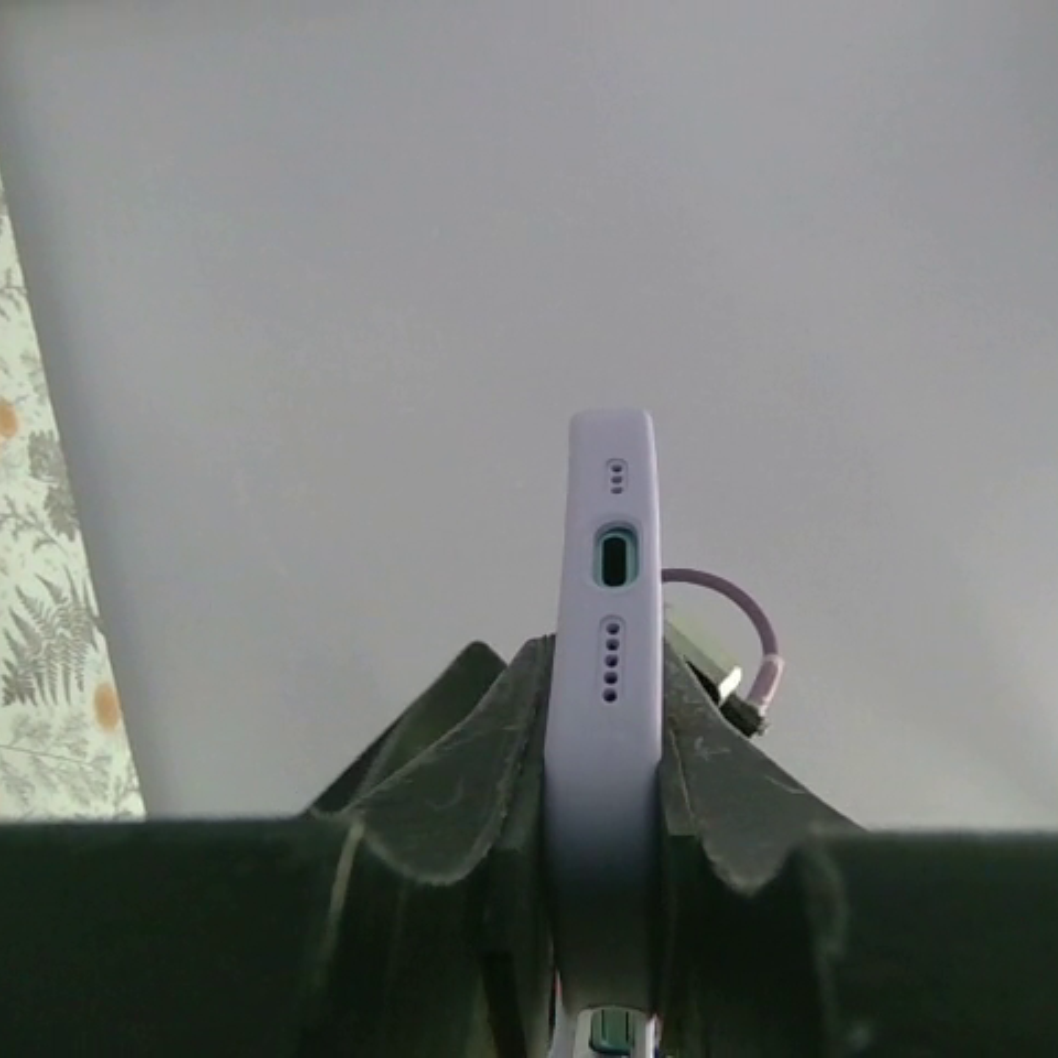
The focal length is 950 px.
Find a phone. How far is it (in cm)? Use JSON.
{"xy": [605, 662], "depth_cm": 10.3}
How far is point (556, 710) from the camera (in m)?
0.099
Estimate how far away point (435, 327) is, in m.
0.811
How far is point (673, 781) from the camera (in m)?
0.089
